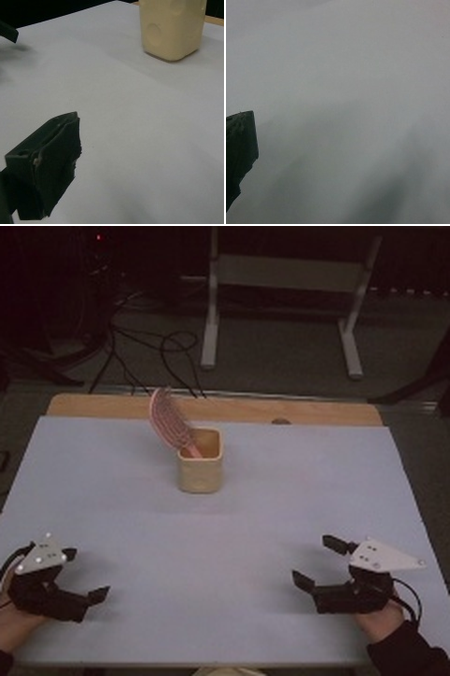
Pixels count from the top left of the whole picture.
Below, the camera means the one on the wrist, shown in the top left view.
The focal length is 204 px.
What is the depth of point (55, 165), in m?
0.071
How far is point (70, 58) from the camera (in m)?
0.357
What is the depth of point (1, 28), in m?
0.353
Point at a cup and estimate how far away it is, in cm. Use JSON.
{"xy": [173, 27], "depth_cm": 28.2}
